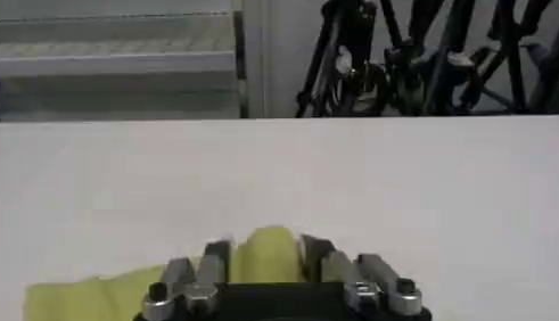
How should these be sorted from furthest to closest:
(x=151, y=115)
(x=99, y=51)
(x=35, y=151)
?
(x=151, y=115)
(x=99, y=51)
(x=35, y=151)

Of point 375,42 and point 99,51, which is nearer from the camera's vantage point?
point 99,51

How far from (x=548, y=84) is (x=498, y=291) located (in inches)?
38.48

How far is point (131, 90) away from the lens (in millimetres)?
1201

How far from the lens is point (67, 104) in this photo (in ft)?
3.99

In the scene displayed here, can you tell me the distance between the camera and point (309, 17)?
3.986ft

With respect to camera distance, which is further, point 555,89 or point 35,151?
point 555,89

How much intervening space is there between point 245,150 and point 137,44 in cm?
67.8

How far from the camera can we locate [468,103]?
1.06 metres

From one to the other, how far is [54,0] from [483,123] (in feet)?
3.97

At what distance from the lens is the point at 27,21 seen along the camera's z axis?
111.7 centimetres

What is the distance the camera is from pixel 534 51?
41.54 inches

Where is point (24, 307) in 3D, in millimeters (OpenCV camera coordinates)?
(-137, 79, 192)

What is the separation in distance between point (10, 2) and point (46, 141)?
1048 millimetres

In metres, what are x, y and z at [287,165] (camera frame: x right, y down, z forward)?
(0.006, 0.004, 0.308)

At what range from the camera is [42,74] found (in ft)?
2.66

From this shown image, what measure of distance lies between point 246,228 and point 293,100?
1.13 m

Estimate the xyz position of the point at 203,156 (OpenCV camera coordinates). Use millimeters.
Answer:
(-66, -3, 321)

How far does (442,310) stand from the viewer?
0.19 m

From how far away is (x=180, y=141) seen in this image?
0.34 meters

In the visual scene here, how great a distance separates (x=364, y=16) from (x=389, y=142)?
1.684ft

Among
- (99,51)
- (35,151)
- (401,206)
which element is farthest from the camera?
(99,51)
